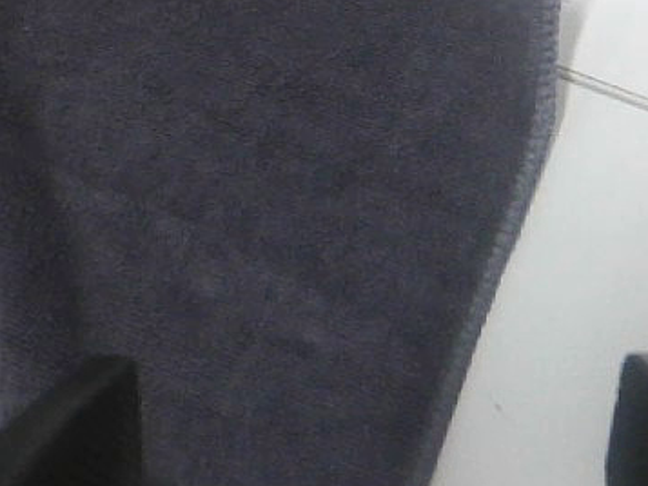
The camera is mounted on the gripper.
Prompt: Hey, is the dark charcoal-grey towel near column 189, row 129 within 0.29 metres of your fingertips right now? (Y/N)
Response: Y

